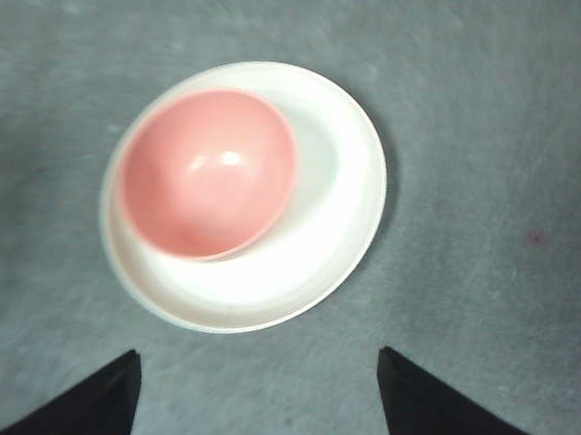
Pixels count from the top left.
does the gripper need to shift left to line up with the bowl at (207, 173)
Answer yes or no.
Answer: yes
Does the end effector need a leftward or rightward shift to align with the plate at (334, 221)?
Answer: right
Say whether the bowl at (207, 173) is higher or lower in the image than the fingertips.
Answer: higher
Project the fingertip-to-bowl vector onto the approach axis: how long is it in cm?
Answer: 26.7
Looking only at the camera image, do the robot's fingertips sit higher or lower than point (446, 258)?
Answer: lower
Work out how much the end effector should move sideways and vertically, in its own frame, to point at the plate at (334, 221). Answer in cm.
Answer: right by 5.4, then down by 3.0
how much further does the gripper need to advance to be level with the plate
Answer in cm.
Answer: 21.9
